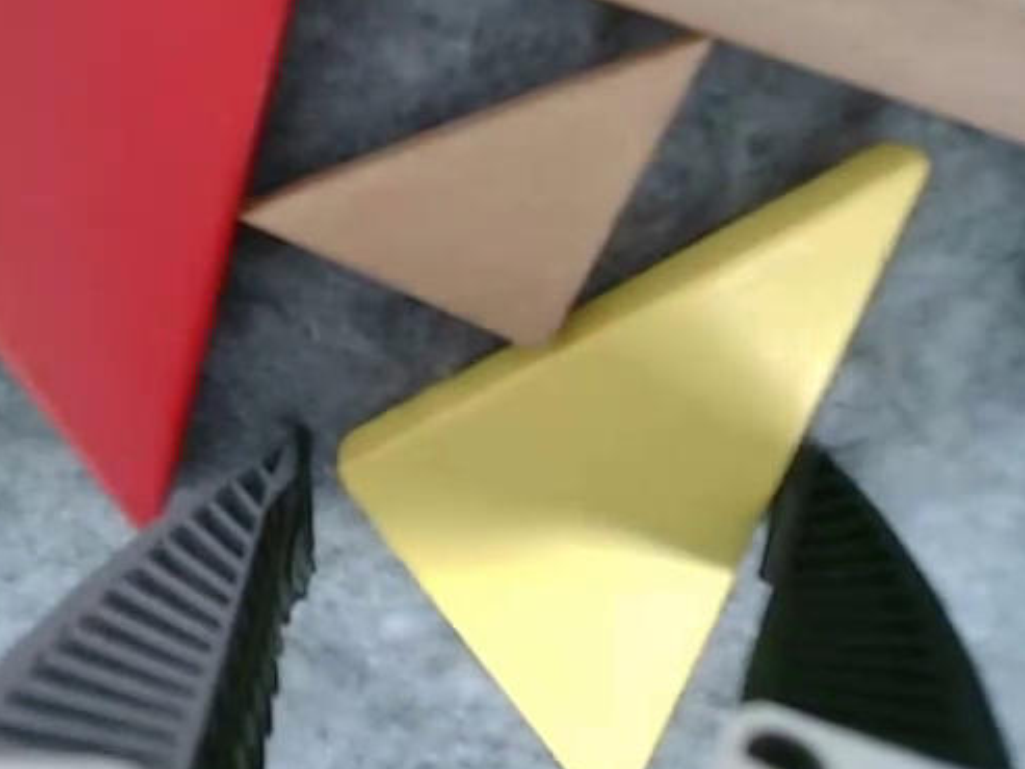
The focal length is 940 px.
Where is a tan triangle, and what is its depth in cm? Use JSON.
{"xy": [483, 225], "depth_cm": 9.9}
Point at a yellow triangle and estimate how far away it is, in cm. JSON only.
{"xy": [626, 474], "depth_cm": 11.5}
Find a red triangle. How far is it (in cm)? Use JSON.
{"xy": [48, 102], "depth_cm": 9.1}
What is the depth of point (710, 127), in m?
0.102
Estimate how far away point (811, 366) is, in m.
0.108
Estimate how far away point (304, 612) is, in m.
0.132
